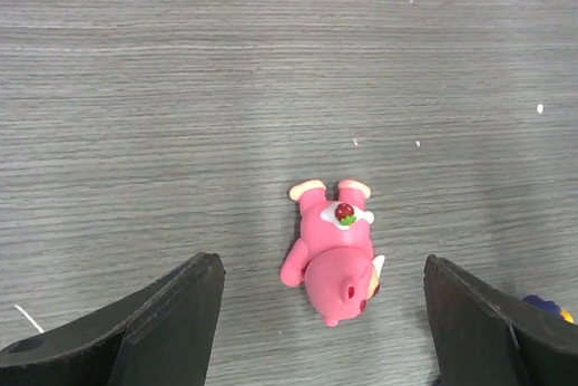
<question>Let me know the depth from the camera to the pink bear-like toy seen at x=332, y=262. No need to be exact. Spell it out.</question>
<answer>nineteen centimetres</answer>
